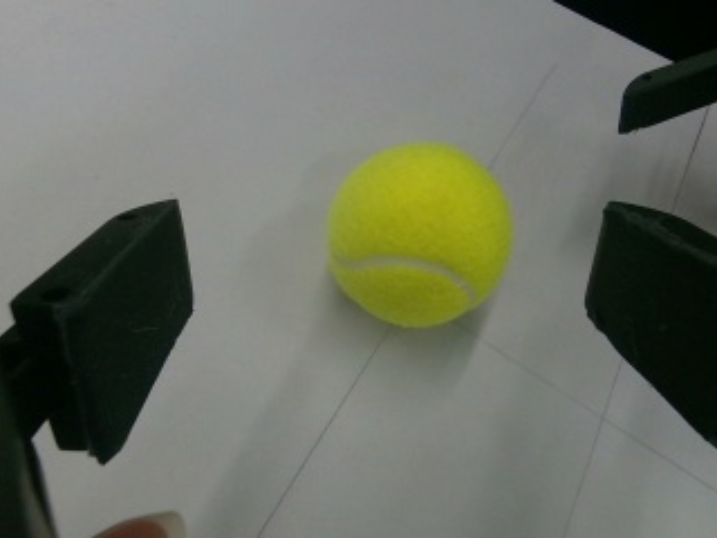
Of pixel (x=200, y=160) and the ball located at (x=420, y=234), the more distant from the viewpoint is pixel (x=200, y=160).
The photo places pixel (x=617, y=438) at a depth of 0.19 m.
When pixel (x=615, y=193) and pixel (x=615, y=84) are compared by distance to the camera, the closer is pixel (x=615, y=193).
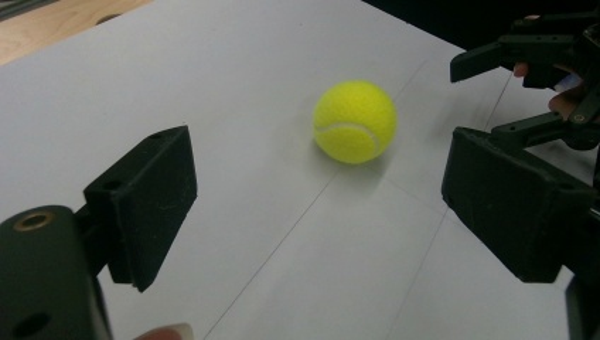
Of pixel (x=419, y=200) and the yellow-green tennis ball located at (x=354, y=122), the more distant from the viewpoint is pixel (x=419, y=200).
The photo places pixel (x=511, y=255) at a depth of 0.07 m.
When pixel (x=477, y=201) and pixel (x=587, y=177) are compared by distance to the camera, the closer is pixel (x=477, y=201).
